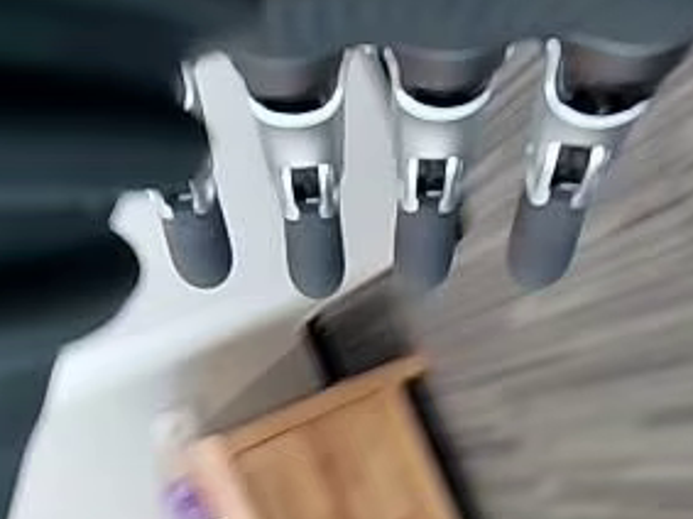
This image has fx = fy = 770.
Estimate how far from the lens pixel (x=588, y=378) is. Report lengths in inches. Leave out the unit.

38.8

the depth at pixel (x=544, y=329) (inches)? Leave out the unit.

40.5

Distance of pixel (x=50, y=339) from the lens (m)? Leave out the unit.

0.079

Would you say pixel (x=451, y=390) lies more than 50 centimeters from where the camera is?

yes

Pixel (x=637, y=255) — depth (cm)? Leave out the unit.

88.3

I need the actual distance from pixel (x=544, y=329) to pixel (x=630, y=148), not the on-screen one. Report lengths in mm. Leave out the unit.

268

